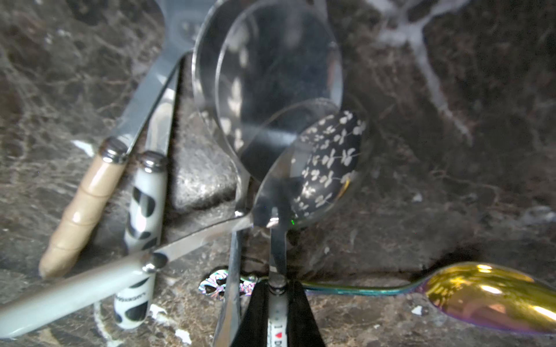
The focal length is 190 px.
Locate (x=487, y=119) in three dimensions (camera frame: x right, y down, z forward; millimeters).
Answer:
(78, -20, 71)

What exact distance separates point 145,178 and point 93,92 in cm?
3.4

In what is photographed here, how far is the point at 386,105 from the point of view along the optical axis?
7.0 cm

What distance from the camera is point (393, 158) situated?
0.08 m

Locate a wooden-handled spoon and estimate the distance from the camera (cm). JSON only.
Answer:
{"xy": [81, 207], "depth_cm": 7.8}

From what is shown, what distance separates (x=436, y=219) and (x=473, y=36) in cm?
6.5

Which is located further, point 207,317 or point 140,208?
point 207,317

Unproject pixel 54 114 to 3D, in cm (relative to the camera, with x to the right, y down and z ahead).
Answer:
(-8.5, -2.3, 7.4)

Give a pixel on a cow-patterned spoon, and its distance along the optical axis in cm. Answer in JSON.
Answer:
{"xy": [144, 210], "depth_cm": 7.5}

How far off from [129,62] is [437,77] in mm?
106

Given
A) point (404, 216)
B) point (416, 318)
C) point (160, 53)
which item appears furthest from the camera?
point (416, 318)

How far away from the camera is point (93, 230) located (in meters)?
0.09

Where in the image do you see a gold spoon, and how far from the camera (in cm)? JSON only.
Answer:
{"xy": [487, 291], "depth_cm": 8.8}

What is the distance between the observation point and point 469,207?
84mm

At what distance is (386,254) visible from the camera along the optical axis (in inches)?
3.72

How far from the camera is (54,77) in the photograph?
0.228ft

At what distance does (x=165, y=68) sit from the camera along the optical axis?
6.7 centimetres

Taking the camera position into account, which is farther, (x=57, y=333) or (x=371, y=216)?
(x=57, y=333)

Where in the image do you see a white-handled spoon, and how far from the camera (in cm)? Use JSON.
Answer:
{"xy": [277, 252], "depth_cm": 8.4}

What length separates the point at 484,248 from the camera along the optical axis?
9.2 centimetres

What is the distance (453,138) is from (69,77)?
14.3cm
